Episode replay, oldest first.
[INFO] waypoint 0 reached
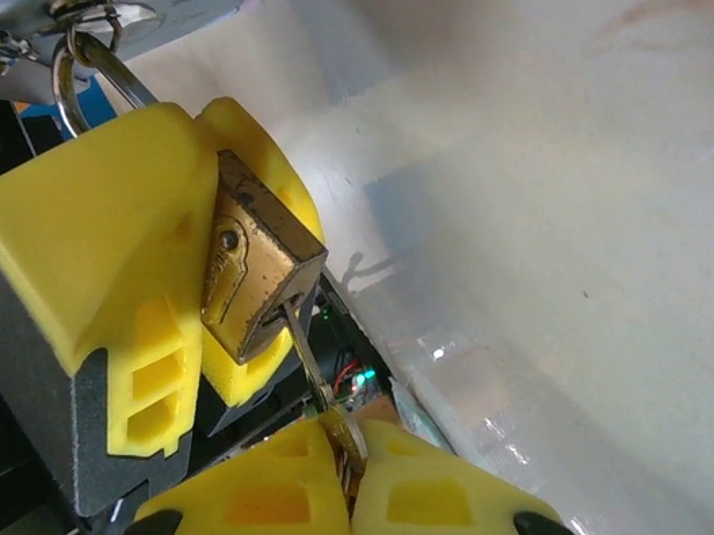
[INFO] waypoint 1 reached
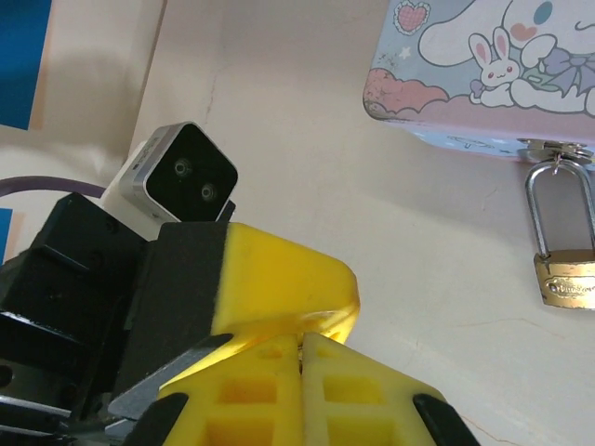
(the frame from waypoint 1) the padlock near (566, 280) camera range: 17 centimeters
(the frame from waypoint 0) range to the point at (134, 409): 9 centimeters
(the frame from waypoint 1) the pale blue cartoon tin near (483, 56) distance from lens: 15 centimeters
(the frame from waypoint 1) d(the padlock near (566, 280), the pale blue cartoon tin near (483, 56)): 11 centimeters
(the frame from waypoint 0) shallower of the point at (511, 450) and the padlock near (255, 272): The padlock near (255, 272)
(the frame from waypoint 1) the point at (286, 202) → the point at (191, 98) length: 23 centimeters
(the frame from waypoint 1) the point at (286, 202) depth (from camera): 33 centimeters
